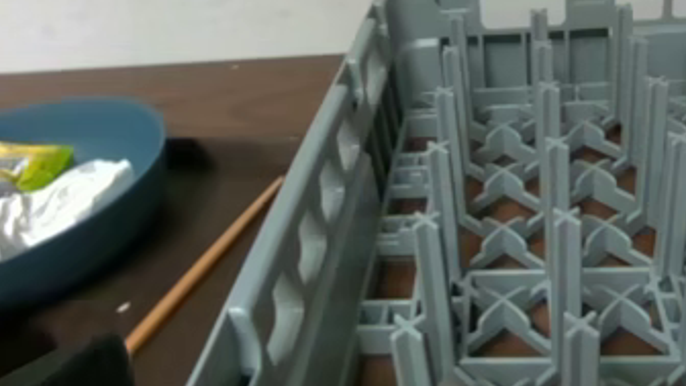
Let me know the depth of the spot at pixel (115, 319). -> 0.375 meters, roughly.
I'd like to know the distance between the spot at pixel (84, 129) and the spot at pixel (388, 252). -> The distance is about 0.259 meters.
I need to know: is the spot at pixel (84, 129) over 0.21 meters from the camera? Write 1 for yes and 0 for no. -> 1
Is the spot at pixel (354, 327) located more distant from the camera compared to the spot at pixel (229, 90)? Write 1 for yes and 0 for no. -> 0
